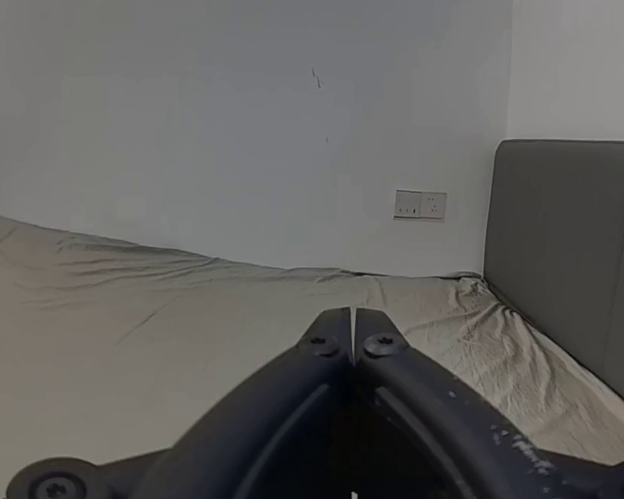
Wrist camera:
the spot at (481, 150) z-depth = 1.4 m
the spot at (17, 269) depth value = 1.1 m
Euclidean the spot at (81, 72)–the spot at (17, 269) = 0.8 m
the spot at (81, 72) range from camera = 1.4 m
camera range to the spot at (547, 320) = 1.0 m
